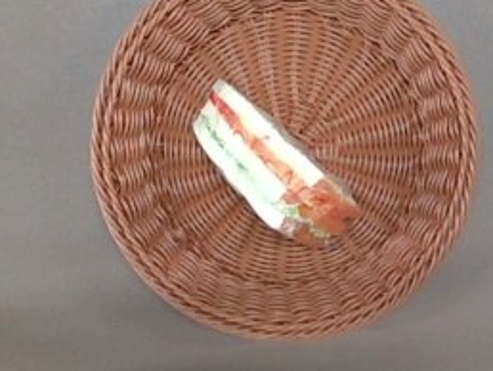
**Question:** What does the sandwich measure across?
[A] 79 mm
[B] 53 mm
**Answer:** B

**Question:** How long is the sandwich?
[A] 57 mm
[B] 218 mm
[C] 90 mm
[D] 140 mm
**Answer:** D

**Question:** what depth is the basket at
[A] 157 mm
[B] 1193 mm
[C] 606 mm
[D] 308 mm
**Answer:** C

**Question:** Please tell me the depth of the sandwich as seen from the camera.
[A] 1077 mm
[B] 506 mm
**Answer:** B

